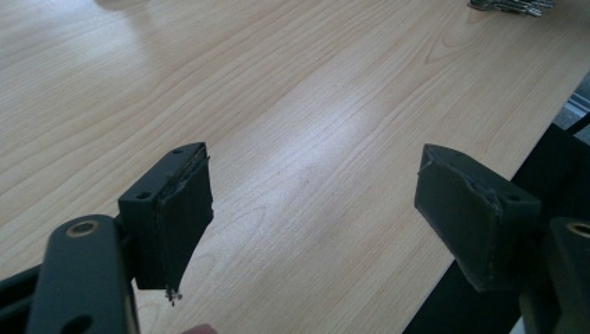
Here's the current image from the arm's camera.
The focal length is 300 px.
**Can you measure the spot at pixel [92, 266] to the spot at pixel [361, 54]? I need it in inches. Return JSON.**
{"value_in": 9.4}

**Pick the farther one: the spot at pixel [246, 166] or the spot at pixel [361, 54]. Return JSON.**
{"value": "spot at pixel [361, 54]"}

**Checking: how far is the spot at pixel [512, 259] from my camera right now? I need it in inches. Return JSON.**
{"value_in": 2.8}

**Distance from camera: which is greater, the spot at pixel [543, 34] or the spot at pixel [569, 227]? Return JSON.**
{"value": "spot at pixel [543, 34]"}

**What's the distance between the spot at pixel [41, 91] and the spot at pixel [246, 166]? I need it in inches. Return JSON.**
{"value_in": 6.4}

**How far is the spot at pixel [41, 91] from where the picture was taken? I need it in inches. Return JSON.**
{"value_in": 8.5}

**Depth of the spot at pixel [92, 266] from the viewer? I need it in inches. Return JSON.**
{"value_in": 2.4}

